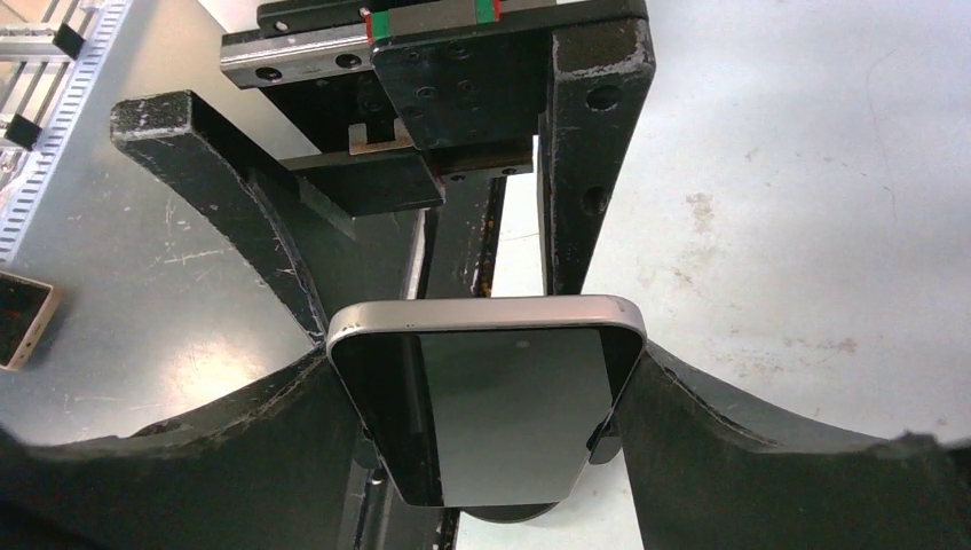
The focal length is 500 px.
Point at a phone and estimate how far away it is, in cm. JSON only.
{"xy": [483, 378], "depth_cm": 11.5}
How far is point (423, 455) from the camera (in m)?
0.14
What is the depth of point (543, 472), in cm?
15.2
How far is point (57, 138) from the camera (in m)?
0.53
